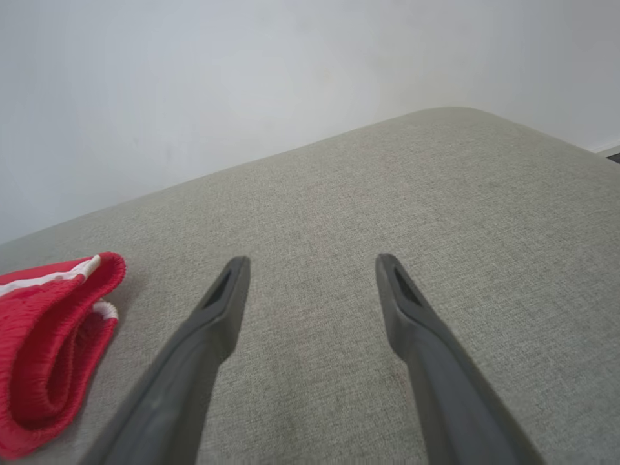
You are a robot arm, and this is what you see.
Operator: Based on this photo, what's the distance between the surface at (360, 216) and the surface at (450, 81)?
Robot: 447 mm.
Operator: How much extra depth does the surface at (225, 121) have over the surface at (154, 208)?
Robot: 198 mm.
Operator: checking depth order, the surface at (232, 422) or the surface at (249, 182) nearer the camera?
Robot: The surface at (232, 422).
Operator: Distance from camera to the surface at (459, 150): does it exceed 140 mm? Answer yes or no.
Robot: Yes.
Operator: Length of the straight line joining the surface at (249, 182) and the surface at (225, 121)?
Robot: 243 mm.
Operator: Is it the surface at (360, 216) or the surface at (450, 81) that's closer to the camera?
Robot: The surface at (360, 216).
